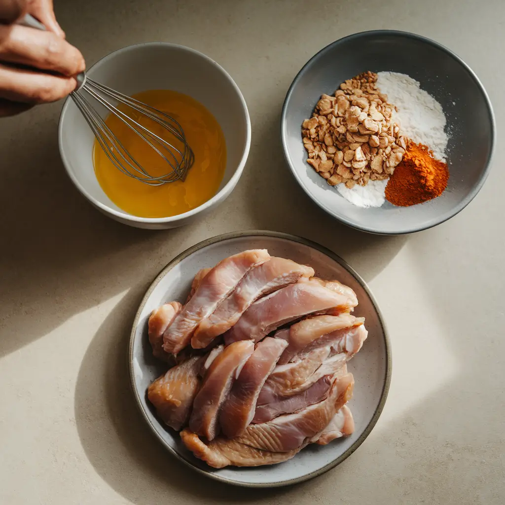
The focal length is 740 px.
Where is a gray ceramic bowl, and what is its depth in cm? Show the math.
Position in the image: (432, 80)
Edges: (299, 72), (486, 171)
Size in the image = √((486 - 299)² + (171 - 72)²) = 212 px
True size ≈ 19.8 cm
Depth = focal length × true size / size in the image = 740 × 19.8 / 212 = 69.1 cm
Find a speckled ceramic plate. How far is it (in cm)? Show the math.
Position in the image: (360, 364)
Edges: (156, 277), (373, 427)
Size in the image = √((373 - 156)² + (427 - 277)²) = 264 px
True size ≈ 23.7 cm
Depth = focal length × true size / size in the image = 740 × 23.7 / 264 = 66.4 cm
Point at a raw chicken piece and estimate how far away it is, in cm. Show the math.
Position in the image: (286, 309)
Edges: (224, 336), (346, 296)
Size in the image = √((346 - 224)² + (336 - 296)²) = 128 px
True size ≈ 11.1 cm
Depth = focal length × true size / size in the image = 740 × 11.1 / 128 = 64.2 cm
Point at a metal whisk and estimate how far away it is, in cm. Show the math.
Position in the image: (113, 143)
Edges: (21, 23), (185, 177)
Size in the image = √((185 - 21)² + (177 - 23)²) = 225 px
True size ≈ 20.2 cm
Depth = focal length × true size / size in the image = 740 × 20.2 / 225 = 66.4 cm
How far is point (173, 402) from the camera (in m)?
0.63
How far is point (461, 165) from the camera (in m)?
0.69
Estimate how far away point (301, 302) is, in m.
0.64
